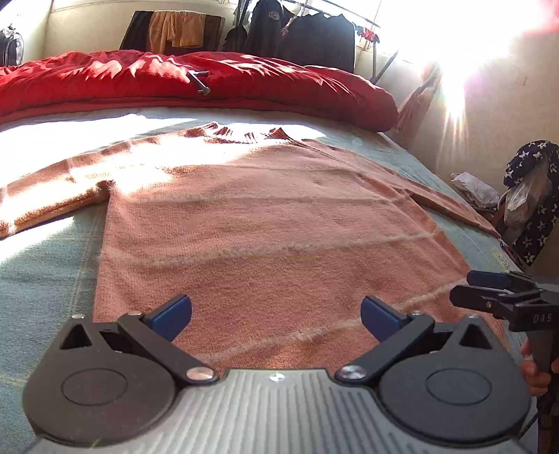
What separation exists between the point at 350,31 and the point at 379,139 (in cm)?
119.1

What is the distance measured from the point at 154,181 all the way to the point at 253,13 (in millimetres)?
1537

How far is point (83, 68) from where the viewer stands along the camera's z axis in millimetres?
452

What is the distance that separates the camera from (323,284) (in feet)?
0.765

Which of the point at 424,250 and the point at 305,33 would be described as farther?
the point at 305,33

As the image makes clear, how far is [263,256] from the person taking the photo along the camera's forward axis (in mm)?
237

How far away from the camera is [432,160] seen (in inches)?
64.12

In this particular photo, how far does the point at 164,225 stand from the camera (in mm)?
236

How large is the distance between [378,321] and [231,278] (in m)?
0.128

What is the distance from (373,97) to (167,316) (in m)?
0.995

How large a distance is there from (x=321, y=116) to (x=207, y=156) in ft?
1.864

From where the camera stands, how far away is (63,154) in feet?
0.996

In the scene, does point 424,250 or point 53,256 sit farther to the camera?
point 424,250

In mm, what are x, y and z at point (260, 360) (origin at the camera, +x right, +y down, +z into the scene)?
(-11, 85, 163)

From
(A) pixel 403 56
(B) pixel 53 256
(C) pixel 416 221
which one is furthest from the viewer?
(A) pixel 403 56

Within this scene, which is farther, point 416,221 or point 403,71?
point 403,71

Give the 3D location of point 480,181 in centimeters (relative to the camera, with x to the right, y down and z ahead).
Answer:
(113.3, -30.2, 109.4)

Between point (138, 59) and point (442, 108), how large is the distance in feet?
6.328

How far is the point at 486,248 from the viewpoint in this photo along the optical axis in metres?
0.430

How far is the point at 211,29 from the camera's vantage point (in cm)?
126.5

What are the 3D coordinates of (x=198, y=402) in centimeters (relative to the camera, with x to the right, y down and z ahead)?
(-1.7, 3.7, 4.7)

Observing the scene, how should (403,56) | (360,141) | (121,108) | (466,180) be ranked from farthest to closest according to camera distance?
(403,56) → (466,180) → (360,141) → (121,108)

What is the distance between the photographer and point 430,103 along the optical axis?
1567 millimetres
